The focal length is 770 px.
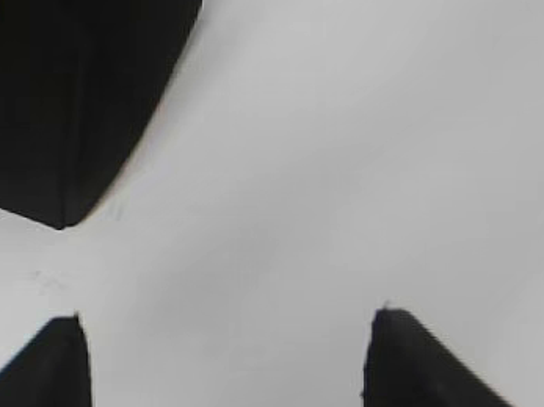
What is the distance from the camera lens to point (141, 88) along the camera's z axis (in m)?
0.376

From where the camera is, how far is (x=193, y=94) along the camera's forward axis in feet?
1.491

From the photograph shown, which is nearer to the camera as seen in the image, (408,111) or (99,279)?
(99,279)

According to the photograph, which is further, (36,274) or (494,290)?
(494,290)

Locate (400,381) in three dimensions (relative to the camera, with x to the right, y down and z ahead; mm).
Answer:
(17, 24, 102)

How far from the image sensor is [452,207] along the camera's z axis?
47.9 cm

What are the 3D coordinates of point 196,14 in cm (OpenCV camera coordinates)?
(-4.2, -10.5, 42.8)

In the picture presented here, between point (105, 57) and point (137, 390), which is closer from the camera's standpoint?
point (105, 57)

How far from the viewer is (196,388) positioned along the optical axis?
0.431 m

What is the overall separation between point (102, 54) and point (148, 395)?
21.2 centimetres

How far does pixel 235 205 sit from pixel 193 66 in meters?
0.087

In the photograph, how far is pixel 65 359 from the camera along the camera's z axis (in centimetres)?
10.0

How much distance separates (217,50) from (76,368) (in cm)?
37.4

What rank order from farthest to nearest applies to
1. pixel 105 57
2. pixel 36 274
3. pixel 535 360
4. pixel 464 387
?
pixel 535 360, pixel 36 274, pixel 105 57, pixel 464 387

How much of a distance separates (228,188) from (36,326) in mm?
133

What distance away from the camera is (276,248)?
0.452 meters

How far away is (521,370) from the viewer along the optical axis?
1.556 feet

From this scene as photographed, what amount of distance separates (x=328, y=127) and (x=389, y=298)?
4.31 inches

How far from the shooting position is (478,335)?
18.57 inches

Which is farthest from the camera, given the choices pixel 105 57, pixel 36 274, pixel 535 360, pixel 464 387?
pixel 535 360

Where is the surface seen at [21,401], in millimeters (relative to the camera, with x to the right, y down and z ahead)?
(-29, 23, 88)

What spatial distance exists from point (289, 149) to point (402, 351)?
0.362m

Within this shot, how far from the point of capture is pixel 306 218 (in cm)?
45.9
